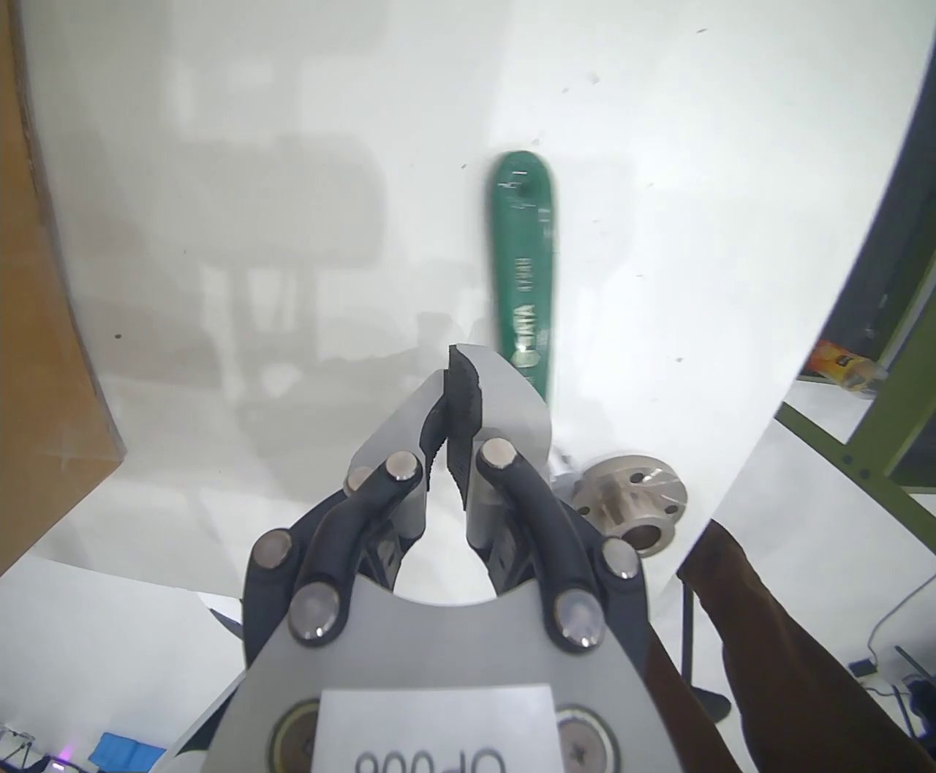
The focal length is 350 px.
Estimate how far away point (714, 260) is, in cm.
11.9
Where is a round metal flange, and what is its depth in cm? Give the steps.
Location: (632, 501)
Opposite edges: (586, 470), (675, 523)
Size in pixels = √((675 − 586)² + (523 − 470)²) = 104 px
True size ≈ 4.7 cm
Depth = focal length × true size ÷ size in pixels = 350 × 4.7 ÷ 104 = 15.8 cm
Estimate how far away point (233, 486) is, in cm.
18.3
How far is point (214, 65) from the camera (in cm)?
10.0
